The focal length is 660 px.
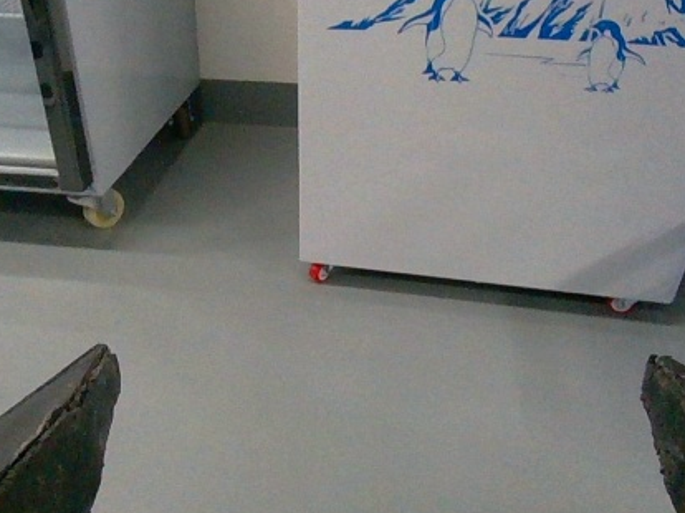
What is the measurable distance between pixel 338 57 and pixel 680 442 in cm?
70.5

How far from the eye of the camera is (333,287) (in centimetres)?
94.5

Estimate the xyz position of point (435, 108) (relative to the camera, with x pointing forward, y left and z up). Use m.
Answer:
(0.760, -0.107, 0.171)

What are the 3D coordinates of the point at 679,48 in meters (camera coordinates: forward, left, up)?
(0.678, -0.345, 0.213)

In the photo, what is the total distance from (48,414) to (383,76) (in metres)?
0.712

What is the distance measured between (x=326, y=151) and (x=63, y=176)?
1.214 feet

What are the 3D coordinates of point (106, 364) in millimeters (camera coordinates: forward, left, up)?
(95, 34, -16)

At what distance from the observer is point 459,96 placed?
2.453 feet

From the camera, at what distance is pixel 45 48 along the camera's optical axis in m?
0.804

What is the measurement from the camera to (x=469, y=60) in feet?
2.370

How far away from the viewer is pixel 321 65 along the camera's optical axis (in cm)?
75.7

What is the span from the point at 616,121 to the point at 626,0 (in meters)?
0.130

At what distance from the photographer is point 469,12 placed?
69.4 centimetres

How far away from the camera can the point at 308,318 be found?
0.890m

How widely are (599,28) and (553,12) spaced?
0.167ft

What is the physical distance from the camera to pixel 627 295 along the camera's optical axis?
2.795 feet

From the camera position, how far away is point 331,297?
0.928 metres

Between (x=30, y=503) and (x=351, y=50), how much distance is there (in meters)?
0.716
